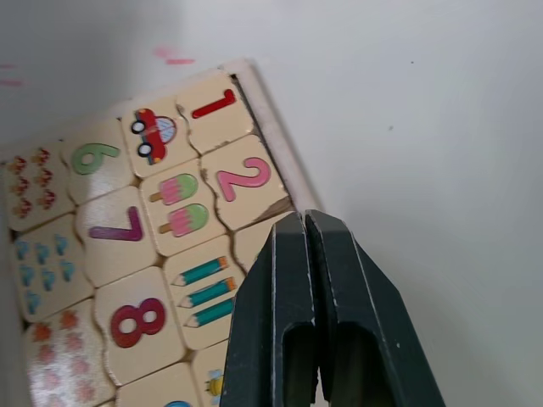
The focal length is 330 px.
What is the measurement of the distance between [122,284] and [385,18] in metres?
0.168

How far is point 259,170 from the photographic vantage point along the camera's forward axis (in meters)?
0.135

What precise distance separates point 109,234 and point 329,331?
10.2 cm

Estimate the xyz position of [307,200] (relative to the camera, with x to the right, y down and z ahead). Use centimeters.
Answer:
(1.5, 0.0, 13.0)

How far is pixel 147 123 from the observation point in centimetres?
14.7

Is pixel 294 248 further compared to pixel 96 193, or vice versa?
pixel 96 193

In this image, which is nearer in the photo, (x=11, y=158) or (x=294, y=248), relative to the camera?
(x=294, y=248)

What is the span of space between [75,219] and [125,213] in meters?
0.021

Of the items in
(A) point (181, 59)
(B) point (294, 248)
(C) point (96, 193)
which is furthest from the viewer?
(A) point (181, 59)

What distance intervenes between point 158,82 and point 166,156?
4.2 centimetres

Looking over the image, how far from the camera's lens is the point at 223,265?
12.3cm

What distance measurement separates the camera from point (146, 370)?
113 mm

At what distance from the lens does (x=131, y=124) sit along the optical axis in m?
0.147

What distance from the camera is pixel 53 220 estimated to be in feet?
0.443

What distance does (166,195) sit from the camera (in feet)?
0.440

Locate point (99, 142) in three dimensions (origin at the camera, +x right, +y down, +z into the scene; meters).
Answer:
(-0.076, -0.026, 0.146)

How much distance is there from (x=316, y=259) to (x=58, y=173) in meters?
0.125

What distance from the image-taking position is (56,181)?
141 mm

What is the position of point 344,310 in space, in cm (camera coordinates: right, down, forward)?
(1.4, 2.0, 6.0)

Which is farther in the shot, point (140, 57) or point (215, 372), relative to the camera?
point (140, 57)

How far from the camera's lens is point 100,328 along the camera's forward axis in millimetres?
119

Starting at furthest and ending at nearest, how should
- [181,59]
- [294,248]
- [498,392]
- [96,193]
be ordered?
[181,59] > [96,193] > [498,392] > [294,248]

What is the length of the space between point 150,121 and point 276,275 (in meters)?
0.109
